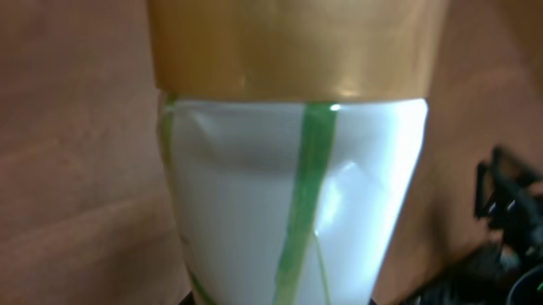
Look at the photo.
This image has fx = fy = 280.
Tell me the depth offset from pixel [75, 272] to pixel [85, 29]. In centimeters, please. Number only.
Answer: 5.9
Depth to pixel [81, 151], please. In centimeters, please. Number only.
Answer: 41.7
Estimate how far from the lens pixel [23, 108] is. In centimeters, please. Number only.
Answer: 40.4
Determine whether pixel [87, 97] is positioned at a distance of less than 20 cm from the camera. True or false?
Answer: false
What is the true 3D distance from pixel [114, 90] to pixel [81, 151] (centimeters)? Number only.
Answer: 10.9
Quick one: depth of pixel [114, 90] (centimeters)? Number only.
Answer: 44.6
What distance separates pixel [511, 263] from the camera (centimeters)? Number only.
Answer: 44.3
